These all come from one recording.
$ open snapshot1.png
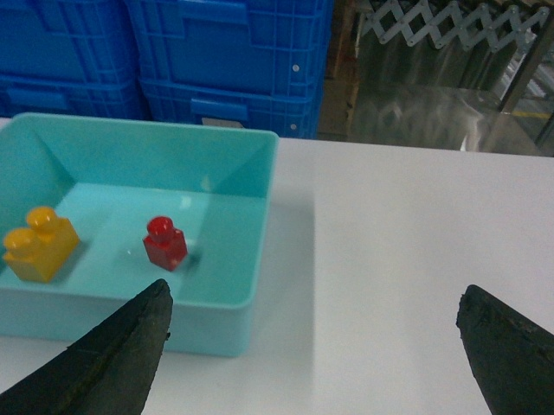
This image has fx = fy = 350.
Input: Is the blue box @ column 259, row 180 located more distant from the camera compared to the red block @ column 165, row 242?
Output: Yes
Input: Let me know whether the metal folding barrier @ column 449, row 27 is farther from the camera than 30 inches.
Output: Yes
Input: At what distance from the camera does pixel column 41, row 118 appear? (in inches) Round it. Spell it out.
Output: Sixteen inches
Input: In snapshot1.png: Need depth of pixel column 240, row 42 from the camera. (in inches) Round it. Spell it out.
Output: Twenty-one inches
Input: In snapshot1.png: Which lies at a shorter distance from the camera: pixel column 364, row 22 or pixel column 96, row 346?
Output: Pixel column 96, row 346
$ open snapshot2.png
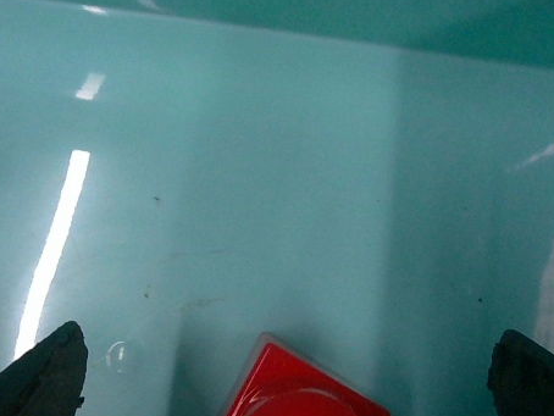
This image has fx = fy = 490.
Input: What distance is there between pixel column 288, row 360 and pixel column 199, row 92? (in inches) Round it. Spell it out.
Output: Three inches
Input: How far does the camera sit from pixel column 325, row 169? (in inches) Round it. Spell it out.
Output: Six inches
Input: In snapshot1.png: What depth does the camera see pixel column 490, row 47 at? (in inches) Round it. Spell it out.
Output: Fifty-three inches
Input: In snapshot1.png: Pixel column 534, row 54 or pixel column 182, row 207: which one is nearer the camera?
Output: Pixel column 182, row 207
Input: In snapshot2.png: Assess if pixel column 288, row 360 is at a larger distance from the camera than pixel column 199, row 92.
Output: No
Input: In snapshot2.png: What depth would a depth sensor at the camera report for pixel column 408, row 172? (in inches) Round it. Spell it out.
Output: Six inches
